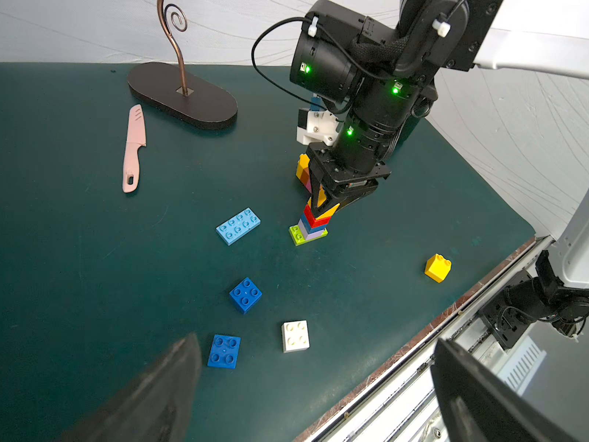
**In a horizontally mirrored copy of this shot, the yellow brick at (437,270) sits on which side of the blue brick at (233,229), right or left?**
left

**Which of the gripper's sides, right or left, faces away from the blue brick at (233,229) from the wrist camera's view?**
right

